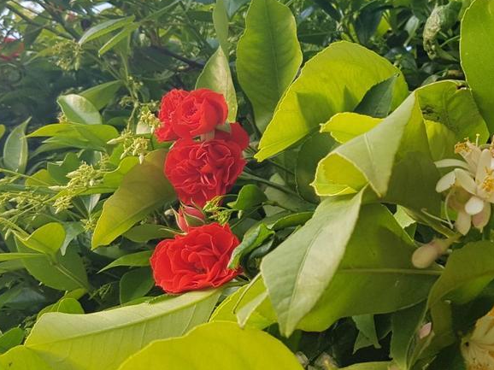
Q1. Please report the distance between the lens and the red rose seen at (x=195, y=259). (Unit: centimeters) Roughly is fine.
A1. approximately 40 cm

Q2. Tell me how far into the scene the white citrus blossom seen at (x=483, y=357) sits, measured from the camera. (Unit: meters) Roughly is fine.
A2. approximately 0.31 m

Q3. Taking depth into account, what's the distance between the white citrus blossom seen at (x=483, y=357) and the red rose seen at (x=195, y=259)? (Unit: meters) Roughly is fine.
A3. approximately 0.16 m

